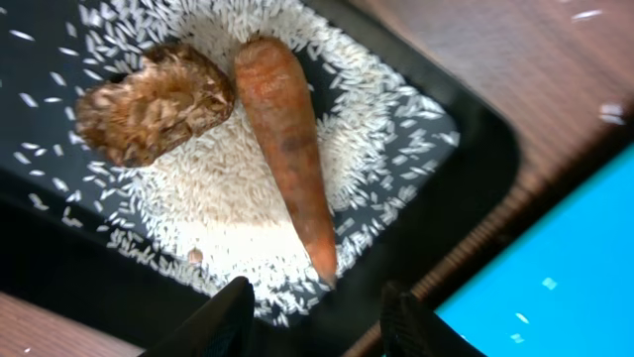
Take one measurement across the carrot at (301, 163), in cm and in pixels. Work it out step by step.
Real span ≈ 10.1 cm
Edges: (254, 40), (335, 249)
Span in pixels = √((335 − 254)² + (249 − 40)²) = 224 px
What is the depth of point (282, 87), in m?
0.119
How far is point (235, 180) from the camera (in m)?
0.157
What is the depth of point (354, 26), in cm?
12.9
